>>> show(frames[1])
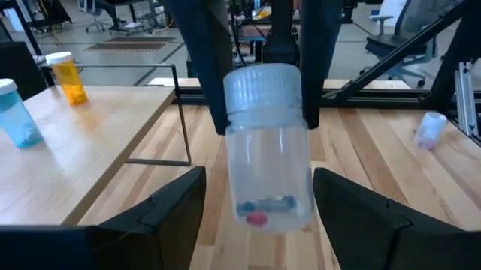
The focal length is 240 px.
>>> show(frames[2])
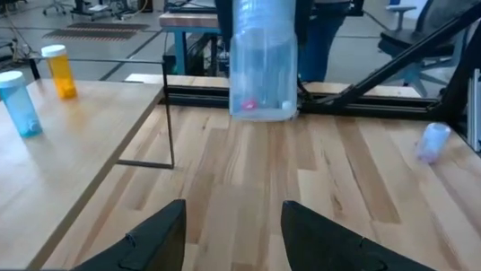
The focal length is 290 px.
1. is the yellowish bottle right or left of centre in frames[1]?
Left
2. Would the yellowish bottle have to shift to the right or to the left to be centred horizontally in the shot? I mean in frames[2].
Right
